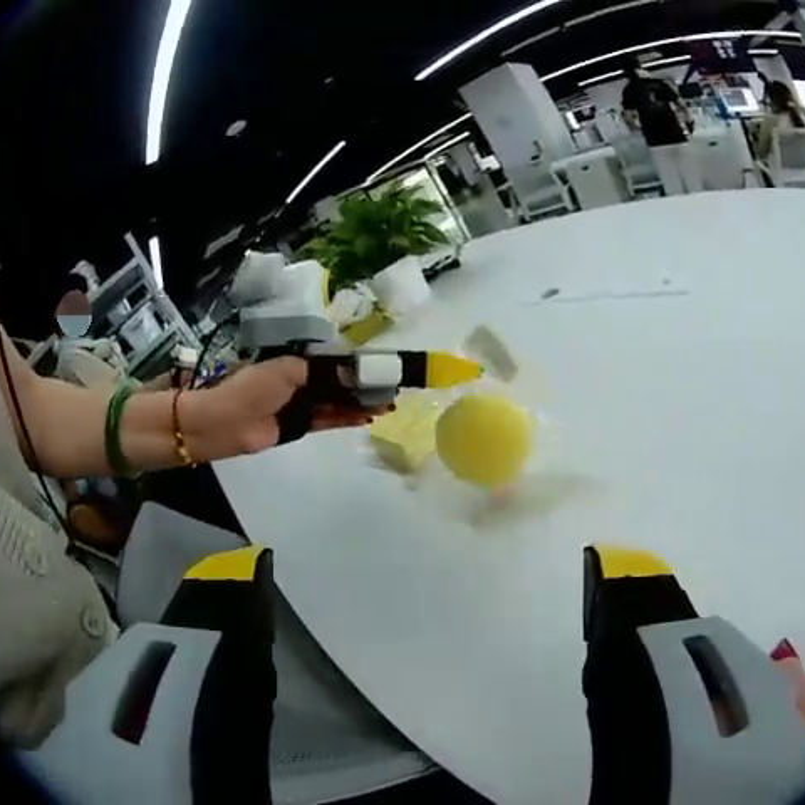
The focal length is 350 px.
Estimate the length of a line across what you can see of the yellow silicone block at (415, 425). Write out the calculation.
Actual size ≈ 9.8 cm
Edges: (382, 460), (437, 403)
Apparent size = √((437 − 382)² + (460 − 403)²) = 79 px
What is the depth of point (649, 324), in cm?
37.3
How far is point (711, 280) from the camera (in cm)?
36.0
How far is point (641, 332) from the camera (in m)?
0.371
